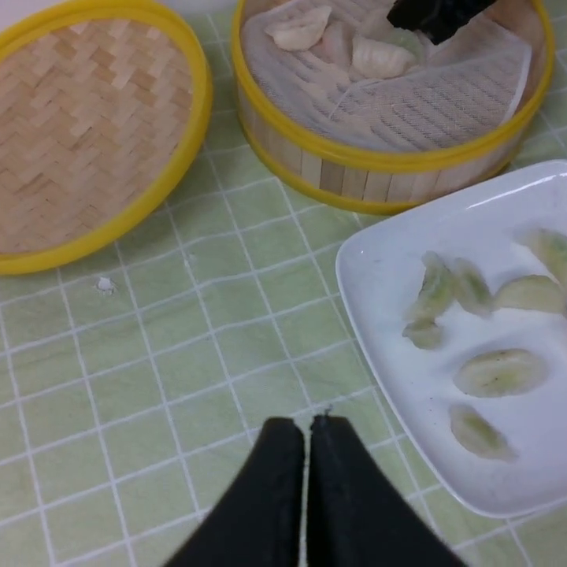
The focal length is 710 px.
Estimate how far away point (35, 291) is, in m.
0.544
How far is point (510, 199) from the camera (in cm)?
57.4
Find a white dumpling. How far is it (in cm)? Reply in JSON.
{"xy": [502, 372], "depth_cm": 49.5}
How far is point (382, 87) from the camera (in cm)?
60.1
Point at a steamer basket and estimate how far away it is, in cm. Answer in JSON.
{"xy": [54, 146], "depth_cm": 58.5}
